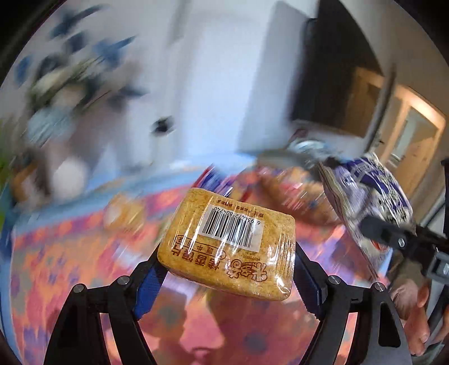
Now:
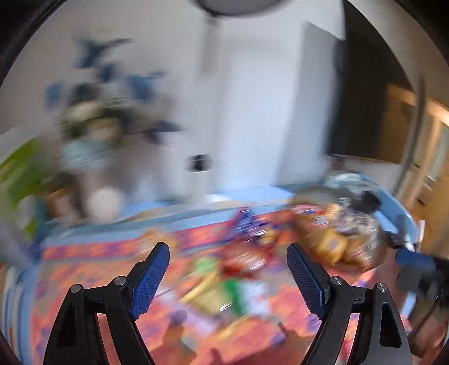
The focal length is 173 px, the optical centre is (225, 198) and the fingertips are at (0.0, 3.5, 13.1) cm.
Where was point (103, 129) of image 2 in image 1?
[69, 97]
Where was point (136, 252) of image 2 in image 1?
[104, 224]
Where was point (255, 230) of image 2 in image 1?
[222, 190]
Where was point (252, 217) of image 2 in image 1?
[217, 177]
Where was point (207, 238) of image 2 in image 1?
[174, 202]
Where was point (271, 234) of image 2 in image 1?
[239, 190]
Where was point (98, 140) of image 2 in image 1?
[63, 110]
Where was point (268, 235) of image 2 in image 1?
[236, 193]
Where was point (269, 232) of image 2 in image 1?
[237, 189]
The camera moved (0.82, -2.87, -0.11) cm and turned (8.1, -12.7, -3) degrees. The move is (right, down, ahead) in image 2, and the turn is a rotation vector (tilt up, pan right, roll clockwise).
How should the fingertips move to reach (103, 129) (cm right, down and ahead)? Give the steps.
Match in image 1: (69, 97)
Lens distortion: too large to triangulate
Depth ~ 22.0 cm
Right of the camera ~ -20.5 cm
Down from the camera ~ -11.5 cm
From the fingertips = (right, down, depth) - fingertips = (-20.5, -11.5, 22.0) - (0.0, 3.5, 13.1) = (-20.5, -15.0, 8.9) cm
Would closing now pinch that exact spot? no
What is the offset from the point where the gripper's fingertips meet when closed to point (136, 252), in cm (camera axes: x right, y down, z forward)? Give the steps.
Match in image 1: (104, 224)
Lens distortion: too large to triangulate
Depth ~ 29.6 cm
Right of the camera ~ -17.5 cm
Down from the camera ~ 10.7 cm
From the fingertips = (right, down, depth) - fingertips = (-17.5, 10.7, 29.6) - (0.0, 3.5, 13.1) = (-17.5, 7.2, 16.5) cm
Would closing now pinch that exact spot? no
